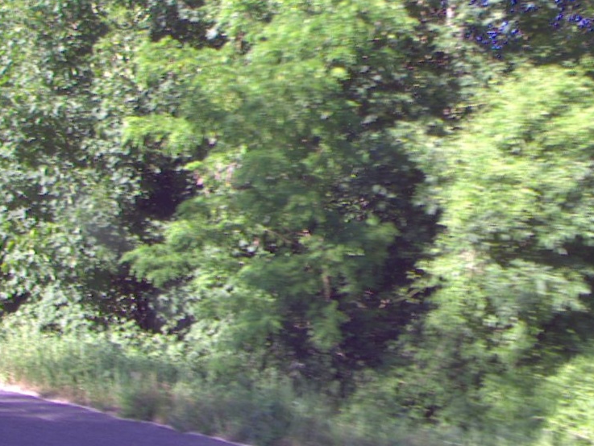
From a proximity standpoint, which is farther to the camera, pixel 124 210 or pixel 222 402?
pixel 124 210

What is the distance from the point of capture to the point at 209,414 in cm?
838

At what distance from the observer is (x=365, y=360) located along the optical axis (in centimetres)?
966

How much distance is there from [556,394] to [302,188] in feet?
11.2

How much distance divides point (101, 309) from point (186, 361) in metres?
2.68

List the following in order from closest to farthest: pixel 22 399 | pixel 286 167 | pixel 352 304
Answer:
pixel 286 167
pixel 22 399
pixel 352 304

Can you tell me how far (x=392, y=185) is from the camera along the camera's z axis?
9.53 m

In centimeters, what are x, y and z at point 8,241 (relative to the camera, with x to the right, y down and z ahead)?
(-439, 28, 1199)

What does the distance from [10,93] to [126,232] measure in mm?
2581

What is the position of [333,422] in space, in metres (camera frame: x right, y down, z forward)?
(0.37, 1.94, 7.90)

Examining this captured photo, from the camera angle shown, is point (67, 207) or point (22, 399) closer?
point (22, 399)

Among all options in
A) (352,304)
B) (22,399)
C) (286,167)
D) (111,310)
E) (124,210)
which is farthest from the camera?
(111,310)

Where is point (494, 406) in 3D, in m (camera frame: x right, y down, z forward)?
(2.07, 1.86, 8.29)

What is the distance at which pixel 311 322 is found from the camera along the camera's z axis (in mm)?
8733

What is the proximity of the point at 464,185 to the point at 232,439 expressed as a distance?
337 centimetres

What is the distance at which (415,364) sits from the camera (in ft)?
30.1

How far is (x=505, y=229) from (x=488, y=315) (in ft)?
3.37

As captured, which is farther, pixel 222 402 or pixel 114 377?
pixel 114 377

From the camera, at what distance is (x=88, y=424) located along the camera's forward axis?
8056mm

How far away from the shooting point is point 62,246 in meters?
11.5

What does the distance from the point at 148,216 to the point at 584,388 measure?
8.43 metres

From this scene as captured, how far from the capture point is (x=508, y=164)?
8043mm

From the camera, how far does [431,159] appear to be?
9019 millimetres
